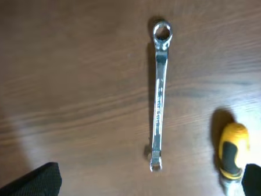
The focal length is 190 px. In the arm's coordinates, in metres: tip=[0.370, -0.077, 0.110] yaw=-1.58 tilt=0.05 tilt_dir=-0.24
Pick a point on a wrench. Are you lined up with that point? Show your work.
Wrench: at (158, 96)
Spot straight below the gripper: (150, 95)
Gap right in the picture ~ 0.009 m
Gap up in the picture ~ 0.000 m
Picture right, in the arm's axes = (cos(yaw), sin(yaw)) = (cos(-1.58), sin(-1.58)) = (-0.009, -1.000)
Picture up, in the arm's axes = (-sin(yaw), cos(yaw)) = (1.000, -0.009)
Move = gap right * picture right + gap up * picture up = 0.009 * (-0.009, -1.000) + 0.000 * (1.000, -0.009) = (0.000, -0.009) m
Goal = tip + move = (0.370, -0.077) + (0.000, -0.009) = (0.370, -0.086) m
Length of the move = sqrt(0.000**2 + (-0.009)**2) = 0.009 m
Lined up (within 0.02 m)? 0.009 < 0.02, so yes
